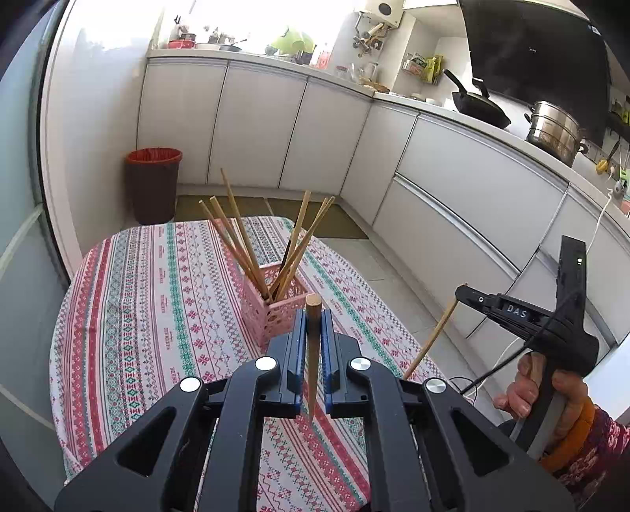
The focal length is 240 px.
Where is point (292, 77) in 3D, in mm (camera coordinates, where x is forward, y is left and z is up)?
(927, 108, 863)

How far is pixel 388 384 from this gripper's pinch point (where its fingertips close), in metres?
0.067

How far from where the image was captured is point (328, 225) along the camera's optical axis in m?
1.300

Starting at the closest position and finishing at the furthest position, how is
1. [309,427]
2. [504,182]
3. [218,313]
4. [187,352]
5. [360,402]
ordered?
[360,402]
[309,427]
[187,352]
[218,313]
[504,182]

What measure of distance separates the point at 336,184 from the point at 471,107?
2.979ft

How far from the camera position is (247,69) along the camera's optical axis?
830 mm

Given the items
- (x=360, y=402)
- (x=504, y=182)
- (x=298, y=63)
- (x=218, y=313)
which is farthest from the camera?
(x=298, y=63)

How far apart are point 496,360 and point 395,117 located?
1.134 m

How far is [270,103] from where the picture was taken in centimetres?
98.3

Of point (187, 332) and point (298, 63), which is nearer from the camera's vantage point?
point (187, 332)

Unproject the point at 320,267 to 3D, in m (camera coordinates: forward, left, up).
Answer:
(0.549, -0.012, -0.022)

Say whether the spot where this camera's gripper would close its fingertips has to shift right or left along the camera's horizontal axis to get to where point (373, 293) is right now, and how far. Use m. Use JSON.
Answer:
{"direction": "right", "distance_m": 0.129}

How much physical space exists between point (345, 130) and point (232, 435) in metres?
1.395

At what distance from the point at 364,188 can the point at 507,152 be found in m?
0.804

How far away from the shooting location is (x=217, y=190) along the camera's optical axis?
1.186m

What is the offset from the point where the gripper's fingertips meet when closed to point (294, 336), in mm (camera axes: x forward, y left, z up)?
(-36, 8, 3)

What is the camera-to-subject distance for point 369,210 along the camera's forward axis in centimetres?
123.8

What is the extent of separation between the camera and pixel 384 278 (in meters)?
1.055

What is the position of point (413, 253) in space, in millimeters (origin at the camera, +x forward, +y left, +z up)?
(986, -423, 21)

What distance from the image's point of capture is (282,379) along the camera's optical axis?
75 millimetres

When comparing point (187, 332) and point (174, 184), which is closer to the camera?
point (187, 332)

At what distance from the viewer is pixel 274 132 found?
3.588 feet

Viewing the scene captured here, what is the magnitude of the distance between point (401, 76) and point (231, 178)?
1.330 metres

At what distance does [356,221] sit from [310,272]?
93.6 centimetres

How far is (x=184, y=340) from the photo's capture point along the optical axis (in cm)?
31.0

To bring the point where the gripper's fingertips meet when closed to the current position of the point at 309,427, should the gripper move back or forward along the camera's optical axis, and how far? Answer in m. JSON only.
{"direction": "forward", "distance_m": 0.133}
